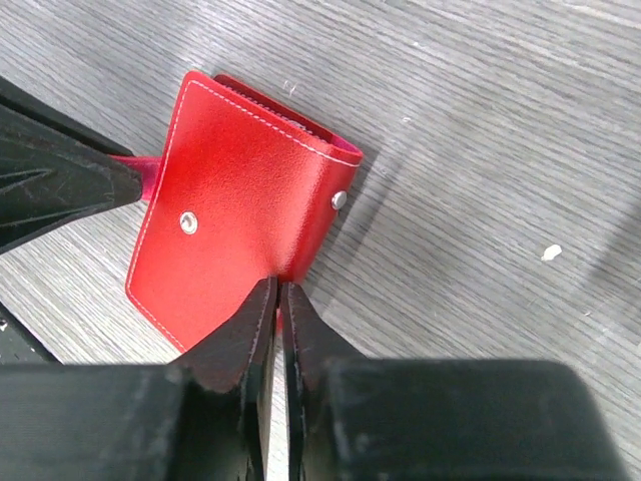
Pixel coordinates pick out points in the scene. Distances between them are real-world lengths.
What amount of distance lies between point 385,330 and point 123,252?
0.131m

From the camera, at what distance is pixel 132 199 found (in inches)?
6.64

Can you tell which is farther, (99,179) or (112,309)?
(112,309)

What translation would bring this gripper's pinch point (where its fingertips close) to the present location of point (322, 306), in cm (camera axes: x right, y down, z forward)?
(1.6, 0.8, 2.0)

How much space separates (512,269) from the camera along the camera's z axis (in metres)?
0.142

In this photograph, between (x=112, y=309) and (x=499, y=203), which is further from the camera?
(x=112, y=309)

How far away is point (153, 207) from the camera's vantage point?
0.171m

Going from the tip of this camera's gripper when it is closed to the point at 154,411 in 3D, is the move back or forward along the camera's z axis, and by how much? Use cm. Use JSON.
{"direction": "back", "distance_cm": 11.1}

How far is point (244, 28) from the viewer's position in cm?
16.3

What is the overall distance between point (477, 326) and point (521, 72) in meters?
0.080

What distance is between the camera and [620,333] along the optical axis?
0.134 meters

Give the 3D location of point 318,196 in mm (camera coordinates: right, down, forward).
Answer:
(-1, -14, 139)

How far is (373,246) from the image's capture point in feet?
0.518

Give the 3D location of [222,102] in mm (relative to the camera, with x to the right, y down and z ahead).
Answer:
(-34, -48, 147)

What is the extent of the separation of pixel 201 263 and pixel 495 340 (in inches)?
4.24

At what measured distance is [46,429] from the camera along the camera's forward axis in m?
0.029

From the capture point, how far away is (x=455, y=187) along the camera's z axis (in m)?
0.145

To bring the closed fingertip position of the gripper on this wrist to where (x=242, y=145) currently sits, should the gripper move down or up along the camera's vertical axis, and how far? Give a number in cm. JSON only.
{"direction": "up", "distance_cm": 5.0}

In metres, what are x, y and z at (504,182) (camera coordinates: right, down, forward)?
(0.057, -0.018, 0.139)

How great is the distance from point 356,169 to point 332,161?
0.047ft

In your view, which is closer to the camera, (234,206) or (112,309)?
(234,206)

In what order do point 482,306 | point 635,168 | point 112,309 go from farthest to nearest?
point 112,309, point 482,306, point 635,168

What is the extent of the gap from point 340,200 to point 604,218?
0.253ft

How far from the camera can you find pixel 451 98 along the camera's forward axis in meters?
0.141

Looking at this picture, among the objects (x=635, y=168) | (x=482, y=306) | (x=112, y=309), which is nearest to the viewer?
(x=635, y=168)

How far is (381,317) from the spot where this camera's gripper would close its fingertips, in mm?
41

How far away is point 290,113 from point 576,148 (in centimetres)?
9.1
